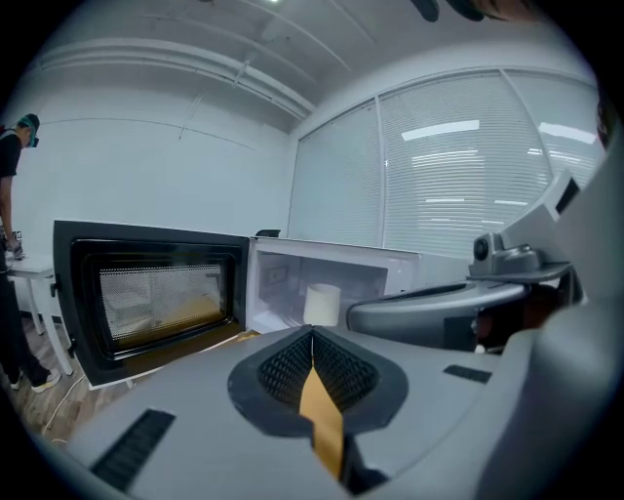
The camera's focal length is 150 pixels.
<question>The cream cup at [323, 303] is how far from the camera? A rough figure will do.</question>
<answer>around 32cm</answer>
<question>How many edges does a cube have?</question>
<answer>Twelve</answer>
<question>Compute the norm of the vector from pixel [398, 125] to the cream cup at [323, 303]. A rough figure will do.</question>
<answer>around 135cm</answer>
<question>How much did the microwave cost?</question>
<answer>The photo can't tell.</answer>
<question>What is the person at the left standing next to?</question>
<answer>A white table</answer>
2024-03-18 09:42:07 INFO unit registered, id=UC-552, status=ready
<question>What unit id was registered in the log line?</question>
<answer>UC-552</answer>
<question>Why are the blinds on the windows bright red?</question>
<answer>They aren't red; they're whitish-grey.</answer>
